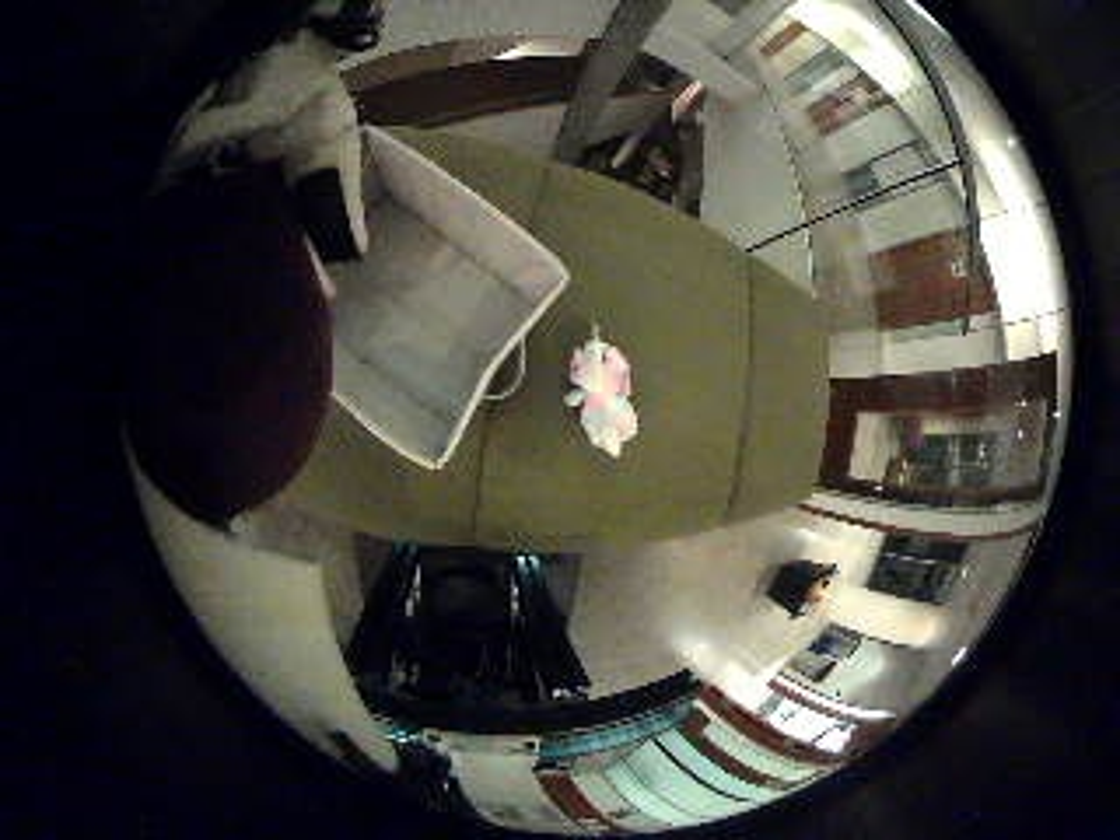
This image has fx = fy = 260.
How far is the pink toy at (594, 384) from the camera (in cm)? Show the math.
Physical size ≈ 13.1 cm
Endpoints: (571, 359), (634, 429)
Size in pixels = sqrt((634 - 571)^2 + (429 - 359)^2) = 94 px
Depth = focal length * physical size / size in pixels = 260 * 13.1 / 94 = 36.2 cm
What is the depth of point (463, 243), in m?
0.328
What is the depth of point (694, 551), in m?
1.080
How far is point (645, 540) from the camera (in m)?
0.459
